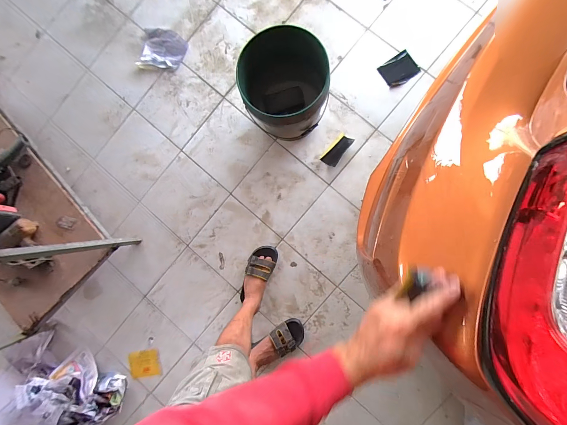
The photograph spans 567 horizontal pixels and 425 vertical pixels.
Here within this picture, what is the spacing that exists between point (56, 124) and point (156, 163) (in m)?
0.541

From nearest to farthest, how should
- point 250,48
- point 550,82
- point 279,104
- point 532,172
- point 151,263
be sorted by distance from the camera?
1. point 532,172
2. point 550,82
3. point 250,48
4. point 279,104
5. point 151,263

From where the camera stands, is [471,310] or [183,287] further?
[183,287]

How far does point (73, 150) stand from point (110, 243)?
1.814 ft

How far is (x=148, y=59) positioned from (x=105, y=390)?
144.6 cm

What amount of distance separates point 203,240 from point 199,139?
0.450m

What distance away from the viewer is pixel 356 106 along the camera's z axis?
1.139m

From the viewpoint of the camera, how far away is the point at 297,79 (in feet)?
3.149

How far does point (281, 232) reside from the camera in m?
1.164

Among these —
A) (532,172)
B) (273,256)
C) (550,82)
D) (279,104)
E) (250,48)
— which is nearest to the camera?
(532,172)

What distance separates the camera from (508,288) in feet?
1.020

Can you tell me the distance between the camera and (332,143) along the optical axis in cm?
113.0

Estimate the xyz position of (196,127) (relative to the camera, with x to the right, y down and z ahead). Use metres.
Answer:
(-0.389, -0.382, 1.220)

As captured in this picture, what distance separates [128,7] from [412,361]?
66.79 inches

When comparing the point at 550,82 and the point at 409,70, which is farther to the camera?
the point at 409,70

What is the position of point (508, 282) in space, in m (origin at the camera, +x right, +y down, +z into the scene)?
(0.257, 0.080, 0.312)

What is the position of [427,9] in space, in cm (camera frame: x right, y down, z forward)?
(58.8, -83.0, 111.3)

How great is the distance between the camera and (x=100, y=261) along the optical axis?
111.8cm

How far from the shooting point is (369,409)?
3.626 feet

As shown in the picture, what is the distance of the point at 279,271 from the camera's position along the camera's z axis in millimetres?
1161

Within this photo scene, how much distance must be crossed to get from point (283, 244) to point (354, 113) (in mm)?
624

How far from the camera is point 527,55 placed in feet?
1.466
